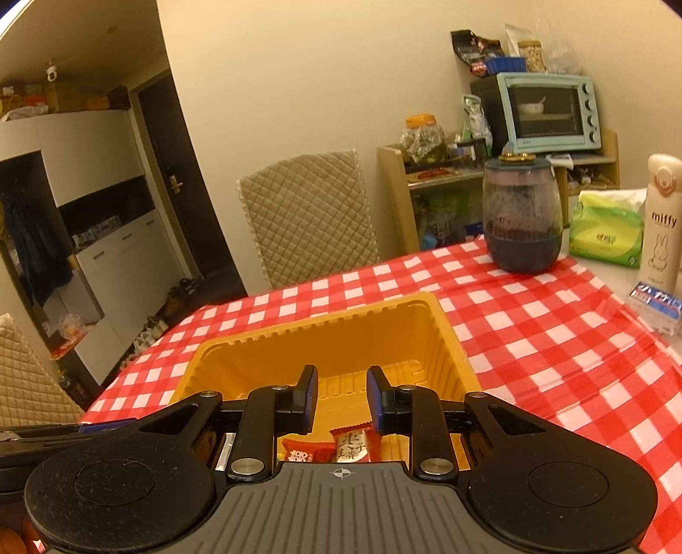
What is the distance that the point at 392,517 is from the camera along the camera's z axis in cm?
4.2

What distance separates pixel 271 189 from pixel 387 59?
0.737 meters

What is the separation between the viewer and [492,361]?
0.995 ft

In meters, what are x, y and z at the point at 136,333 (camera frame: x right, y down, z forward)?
(-1.644, 0.433, 2.180)

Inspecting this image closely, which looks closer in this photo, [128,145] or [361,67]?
[361,67]

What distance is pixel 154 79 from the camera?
2.303m

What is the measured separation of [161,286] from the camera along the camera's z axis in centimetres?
265.5

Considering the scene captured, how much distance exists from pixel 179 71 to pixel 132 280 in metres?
1.813

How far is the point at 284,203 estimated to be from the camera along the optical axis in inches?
43.86

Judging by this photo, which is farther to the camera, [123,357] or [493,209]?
[123,357]

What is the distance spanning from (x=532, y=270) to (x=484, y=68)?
967mm

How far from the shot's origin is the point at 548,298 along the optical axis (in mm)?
363

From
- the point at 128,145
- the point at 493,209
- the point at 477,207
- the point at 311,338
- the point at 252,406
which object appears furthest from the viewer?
the point at 128,145

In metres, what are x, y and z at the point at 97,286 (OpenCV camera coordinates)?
(-1.772, 0.036, 1.851)

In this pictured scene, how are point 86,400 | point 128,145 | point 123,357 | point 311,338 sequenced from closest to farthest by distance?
1. point 311,338
2. point 86,400
3. point 123,357
4. point 128,145

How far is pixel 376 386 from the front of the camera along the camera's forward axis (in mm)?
112

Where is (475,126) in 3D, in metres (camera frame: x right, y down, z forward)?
(0.510, -0.585, 1.062)

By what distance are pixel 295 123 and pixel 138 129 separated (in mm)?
2362

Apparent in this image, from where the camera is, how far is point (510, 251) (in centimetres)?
42.4

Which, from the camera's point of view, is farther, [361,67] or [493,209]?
[361,67]

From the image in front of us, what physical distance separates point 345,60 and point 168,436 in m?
1.402

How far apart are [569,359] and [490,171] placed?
280 millimetres

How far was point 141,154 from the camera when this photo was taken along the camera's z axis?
2.576 meters
